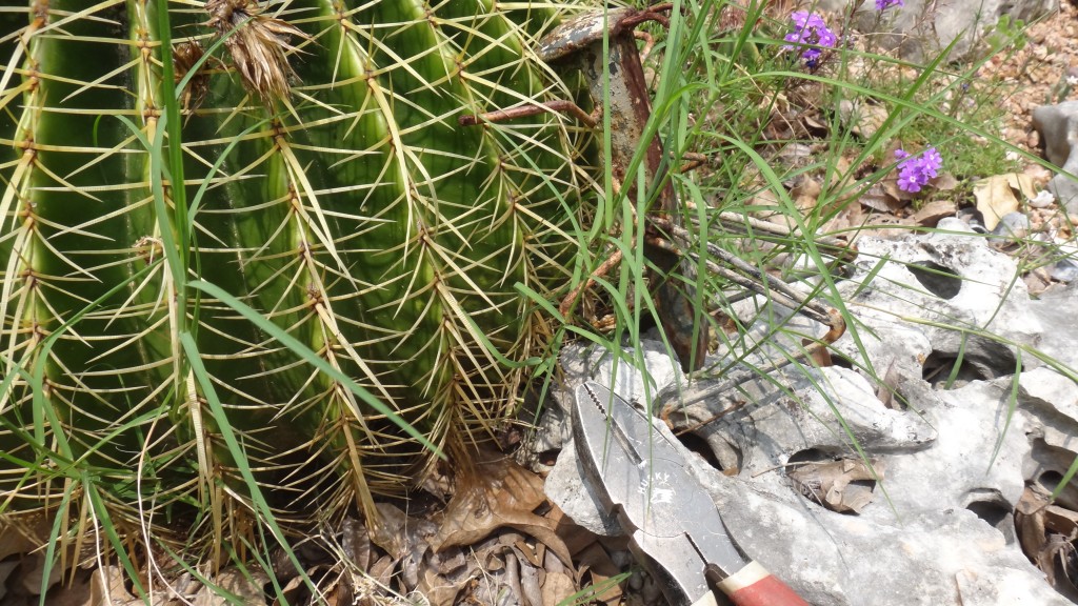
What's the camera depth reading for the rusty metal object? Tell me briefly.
Depth: 49.6 cm.
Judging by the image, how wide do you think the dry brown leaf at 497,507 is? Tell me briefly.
Around 3.4 cm across.
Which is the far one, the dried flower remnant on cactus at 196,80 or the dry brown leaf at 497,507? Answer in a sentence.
The dry brown leaf is the farther one.
